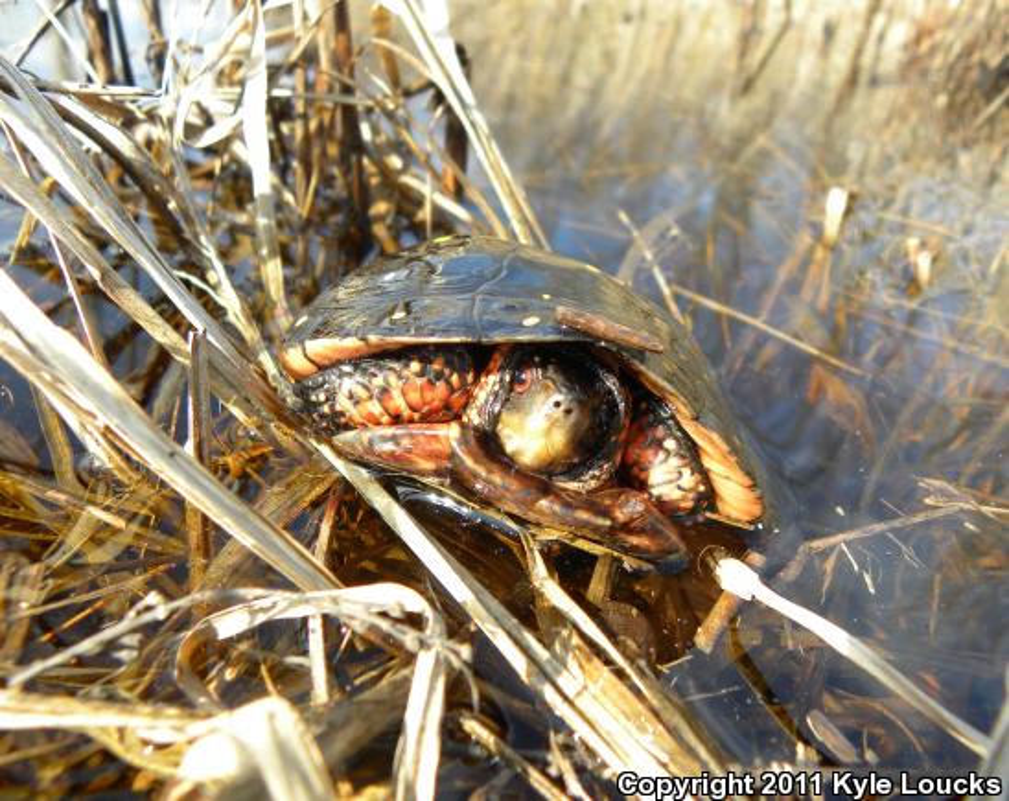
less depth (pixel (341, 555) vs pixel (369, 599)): pixel (369, 599)
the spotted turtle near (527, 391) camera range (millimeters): 145
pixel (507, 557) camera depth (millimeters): 150
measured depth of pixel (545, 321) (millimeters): 137
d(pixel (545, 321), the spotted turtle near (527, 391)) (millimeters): 13
